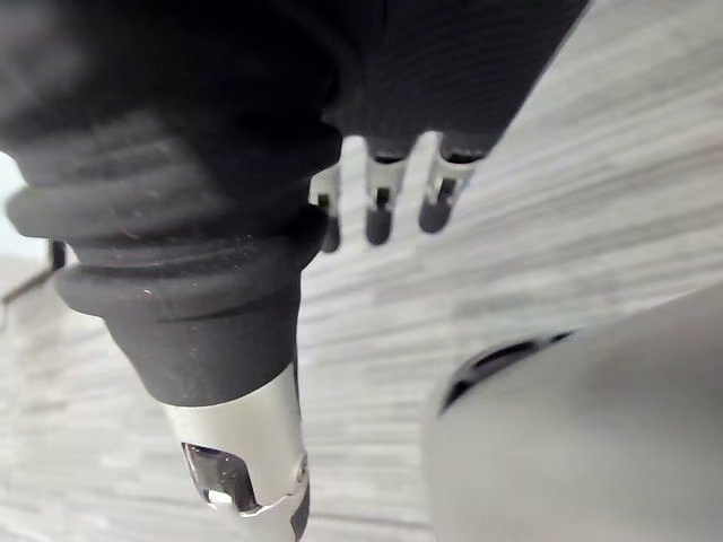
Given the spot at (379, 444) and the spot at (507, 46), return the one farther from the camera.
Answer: The spot at (379, 444).
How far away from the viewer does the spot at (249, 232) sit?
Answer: 5.5 centimeters.
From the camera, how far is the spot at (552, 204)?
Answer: 50.7 centimeters.
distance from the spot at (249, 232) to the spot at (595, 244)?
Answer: 55.2 centimeters.
